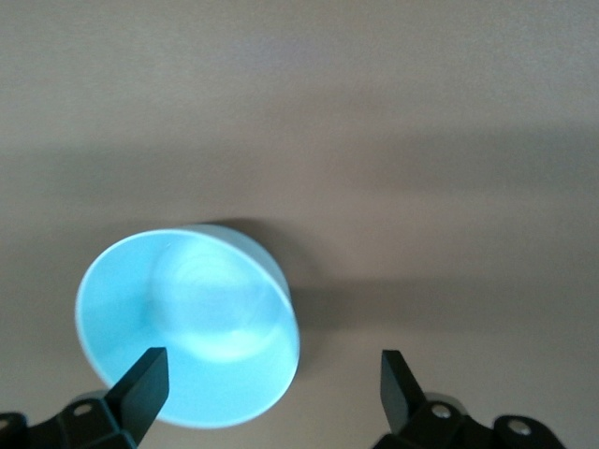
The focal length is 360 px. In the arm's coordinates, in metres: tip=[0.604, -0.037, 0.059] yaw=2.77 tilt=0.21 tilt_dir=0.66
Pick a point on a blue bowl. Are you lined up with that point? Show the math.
Blue bowl: pixel (187, 323)
Spot straight below the gripper: (293, 294)
Error right in the picture ~ -0.068 m
Error up in the picture ~ -0.021 m
Picture right, in the arm's axes = (cos(yaw), sin(yaw)) = (cos(2.77), sin(2.77)) = (-0.932, 0.363)
Picture up, in the arm's axes = (-sin(yaw), cos(yaw)) = (-0.363, -0.932)
Move = error right * picture right + error up * picture up = -0.068 * (-0.932, 0.363) + (-0.021) * (-0.363, -0.932) = (0.071, -0.005) m
Target = tip + move = (0.604, -0.037) + (0.071, -0.005) = (0.675, -0.042) m
Length of the move = sqrt(0.071**2 + (-0.005)**2) = 0.071 m
Lined up (within 0.02 m)? 0.071 >= 0.02, so no
